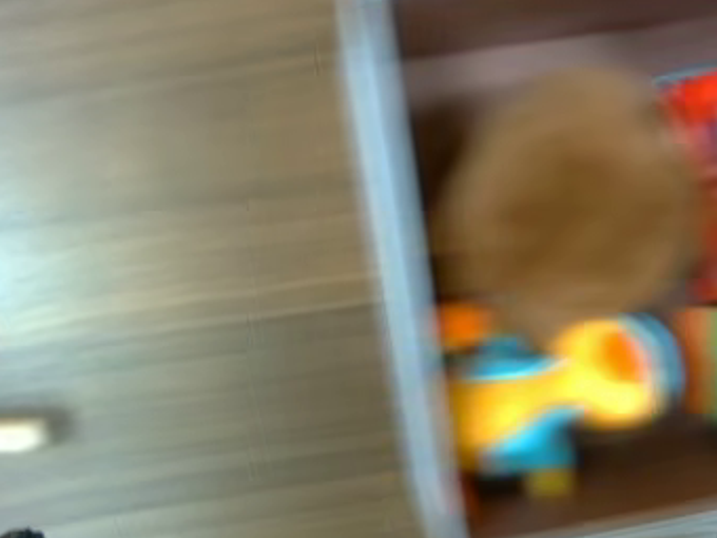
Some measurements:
Measured across, the brown plush comes to 98mm.
Seen from the camera, the brown plush lies at a depth of 240mm.
